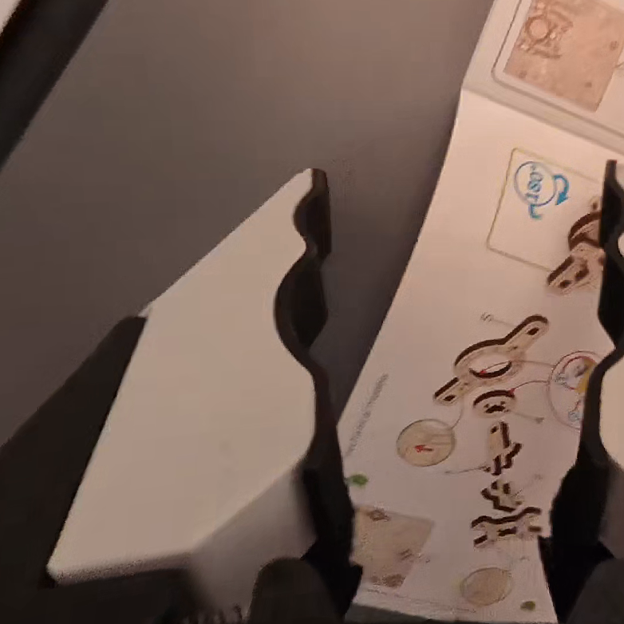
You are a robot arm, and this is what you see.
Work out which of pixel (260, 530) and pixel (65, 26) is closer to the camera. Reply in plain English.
Looking at pixel (260, 530) and pixel (65, 26), what sits nearer the lens is pixel (260, 530).
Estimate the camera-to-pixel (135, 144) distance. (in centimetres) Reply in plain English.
The z-distance from the camera to pixel (135, 144) is 16.2 centimeters.
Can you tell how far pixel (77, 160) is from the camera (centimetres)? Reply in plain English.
The distance between the lens and pixel (77, 160) is 16.4 centimeters.
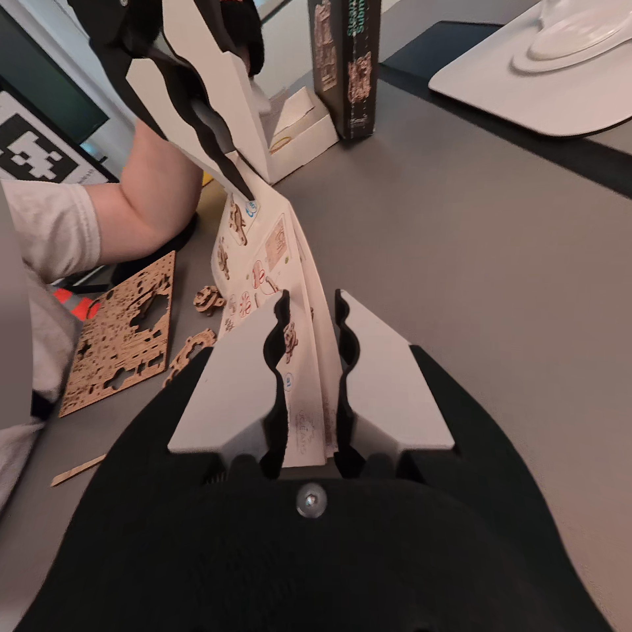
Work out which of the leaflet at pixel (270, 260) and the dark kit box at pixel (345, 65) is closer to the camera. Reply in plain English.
Looking at the leaflet at pixel (270, 260) and the dark kit box at pixel (345, 65), what sits nearer the lens is the leaflet.
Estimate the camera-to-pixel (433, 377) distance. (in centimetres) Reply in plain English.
The z-distance from the camera to pixel (433, 377) is 8.2 centimeters.
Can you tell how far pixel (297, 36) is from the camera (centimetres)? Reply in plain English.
The distance between the lens and pixel (297, 36) is 213.5 centimeters.
